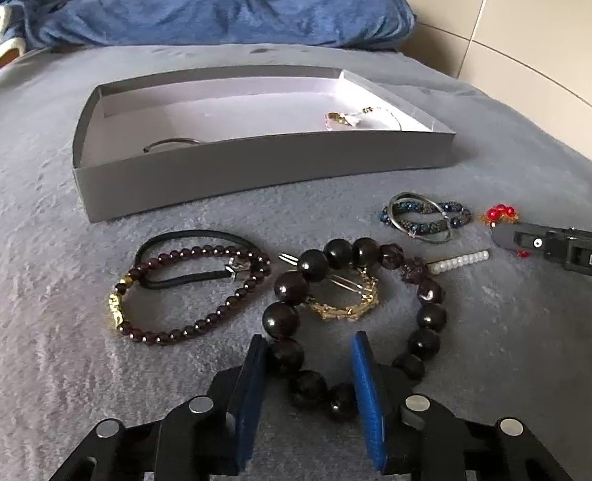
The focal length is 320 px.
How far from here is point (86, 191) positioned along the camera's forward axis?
13.7 centimetres

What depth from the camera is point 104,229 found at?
153 millimetres

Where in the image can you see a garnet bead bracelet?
[187, 297]

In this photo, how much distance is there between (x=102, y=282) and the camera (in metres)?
0.129

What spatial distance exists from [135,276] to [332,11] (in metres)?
1.052

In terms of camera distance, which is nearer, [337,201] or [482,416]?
[482,416]

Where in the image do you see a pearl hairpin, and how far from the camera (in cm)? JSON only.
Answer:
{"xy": [460, 261], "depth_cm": 16.8}

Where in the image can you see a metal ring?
[424,219]

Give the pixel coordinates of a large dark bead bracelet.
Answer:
(353, 317)

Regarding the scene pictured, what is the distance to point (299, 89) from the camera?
354mm

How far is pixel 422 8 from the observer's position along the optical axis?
4.541 ft

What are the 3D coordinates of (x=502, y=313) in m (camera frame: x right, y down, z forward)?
(0.112, 0.038, 0.145)

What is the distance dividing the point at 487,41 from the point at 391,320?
1649 millimetres

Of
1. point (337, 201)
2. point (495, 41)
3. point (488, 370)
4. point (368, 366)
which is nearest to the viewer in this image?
point (368, 366)

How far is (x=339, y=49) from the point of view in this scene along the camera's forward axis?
0.846m

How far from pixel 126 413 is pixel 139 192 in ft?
0.364

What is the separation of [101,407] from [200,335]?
0.049 meters

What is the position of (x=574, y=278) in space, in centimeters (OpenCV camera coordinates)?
(22.1, 2.5, 18.1)

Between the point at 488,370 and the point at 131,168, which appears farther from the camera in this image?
the point at 131,168

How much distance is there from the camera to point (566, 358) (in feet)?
0.404

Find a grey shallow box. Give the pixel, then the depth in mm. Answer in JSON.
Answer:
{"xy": [259, 167], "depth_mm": 183}

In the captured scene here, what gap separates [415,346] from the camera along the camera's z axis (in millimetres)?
119

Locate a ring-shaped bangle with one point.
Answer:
[169, 145]
